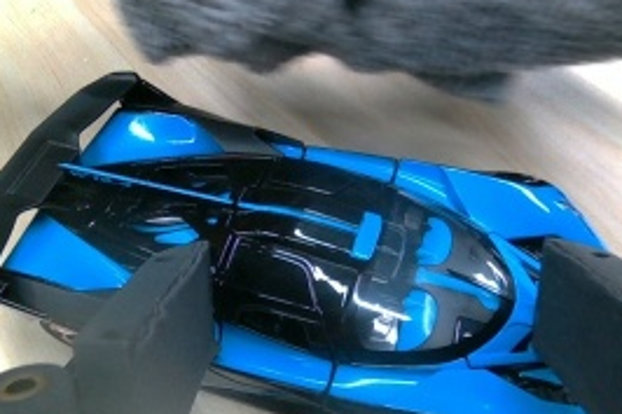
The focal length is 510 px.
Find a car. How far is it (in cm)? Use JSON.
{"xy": [375, 249], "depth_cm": 10.3}
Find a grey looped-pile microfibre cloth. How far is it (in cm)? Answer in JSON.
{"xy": [459, 24], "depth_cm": 11.0}
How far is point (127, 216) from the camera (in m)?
0.117
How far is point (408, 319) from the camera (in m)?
0.103
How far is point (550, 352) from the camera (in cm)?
9.3
